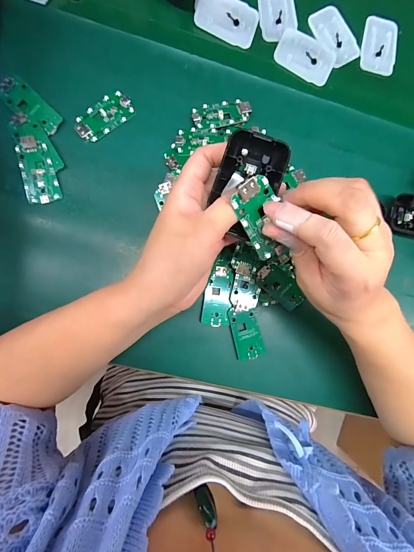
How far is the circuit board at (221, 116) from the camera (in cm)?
29.9
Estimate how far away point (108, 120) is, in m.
0.288
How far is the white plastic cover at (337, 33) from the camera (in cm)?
32.9
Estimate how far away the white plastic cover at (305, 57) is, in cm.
32.4
